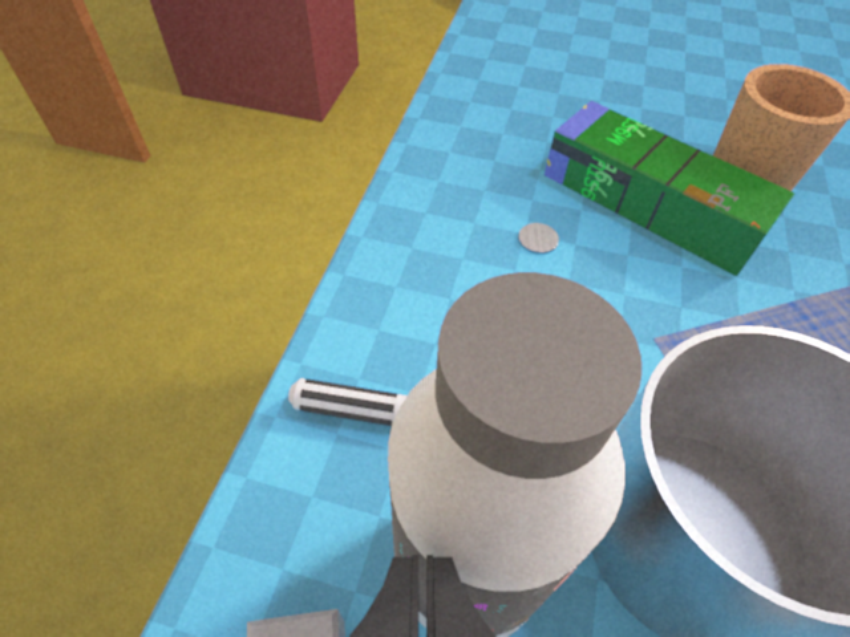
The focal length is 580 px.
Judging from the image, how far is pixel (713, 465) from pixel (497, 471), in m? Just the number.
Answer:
0.14
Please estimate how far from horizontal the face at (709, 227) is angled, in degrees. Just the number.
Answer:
90
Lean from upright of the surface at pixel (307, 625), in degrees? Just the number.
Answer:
89
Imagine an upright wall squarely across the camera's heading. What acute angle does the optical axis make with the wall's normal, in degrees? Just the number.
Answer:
53
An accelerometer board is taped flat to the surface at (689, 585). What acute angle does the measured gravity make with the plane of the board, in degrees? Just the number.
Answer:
1
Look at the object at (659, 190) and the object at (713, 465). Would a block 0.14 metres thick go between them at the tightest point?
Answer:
No.
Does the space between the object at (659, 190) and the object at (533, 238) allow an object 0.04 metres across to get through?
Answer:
No.
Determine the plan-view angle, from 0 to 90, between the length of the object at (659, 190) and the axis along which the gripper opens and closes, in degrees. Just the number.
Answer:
41
